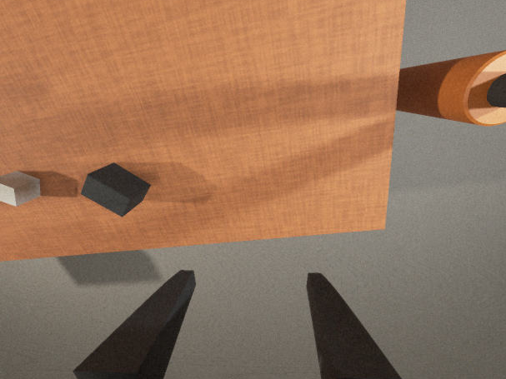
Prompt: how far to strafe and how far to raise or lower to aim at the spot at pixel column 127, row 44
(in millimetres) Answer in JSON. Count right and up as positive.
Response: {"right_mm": -184, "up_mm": 173}

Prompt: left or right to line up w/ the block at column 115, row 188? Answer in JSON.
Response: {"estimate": "left"}

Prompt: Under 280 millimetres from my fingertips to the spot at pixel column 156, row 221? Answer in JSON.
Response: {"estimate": false}

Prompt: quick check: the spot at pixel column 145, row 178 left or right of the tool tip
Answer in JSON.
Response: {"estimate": "left"}

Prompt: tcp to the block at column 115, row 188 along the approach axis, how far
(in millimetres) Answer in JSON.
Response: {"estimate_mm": 190}

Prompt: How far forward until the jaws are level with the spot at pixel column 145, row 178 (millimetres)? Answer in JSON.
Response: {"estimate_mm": 241}

